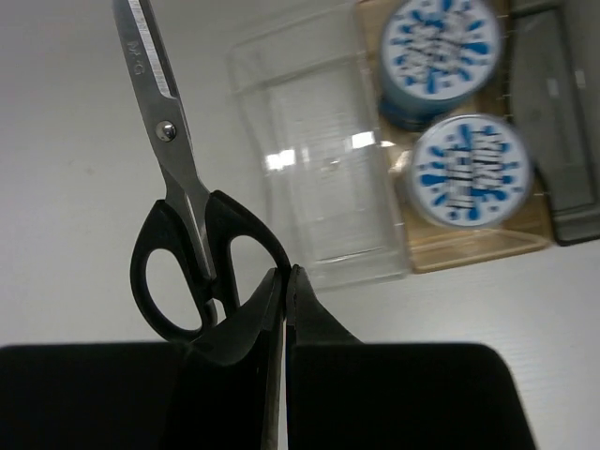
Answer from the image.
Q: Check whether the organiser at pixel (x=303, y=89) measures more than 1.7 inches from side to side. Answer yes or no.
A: yes
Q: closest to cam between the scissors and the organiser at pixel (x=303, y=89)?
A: the scissors
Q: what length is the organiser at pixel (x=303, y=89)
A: roughly 8.1 inches
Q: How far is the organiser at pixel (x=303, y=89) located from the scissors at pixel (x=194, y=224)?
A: roughly 7.1 inches
